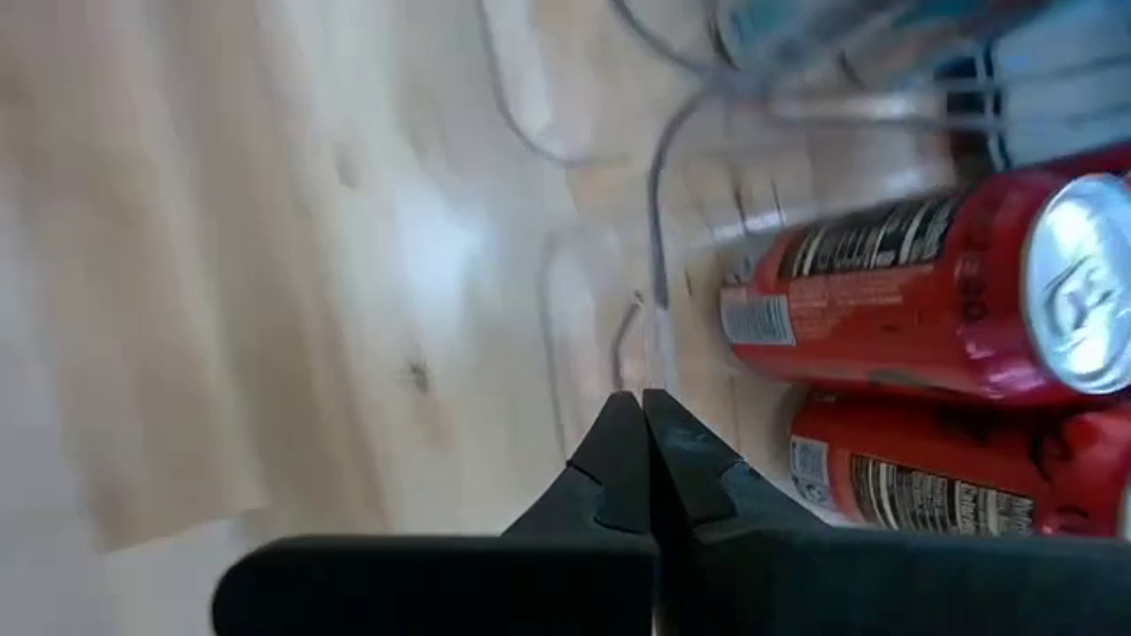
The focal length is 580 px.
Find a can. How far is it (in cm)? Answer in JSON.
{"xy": [948, 297], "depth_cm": 15.3}
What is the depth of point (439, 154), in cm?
20.7
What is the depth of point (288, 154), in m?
0.189
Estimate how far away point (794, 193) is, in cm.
26.4
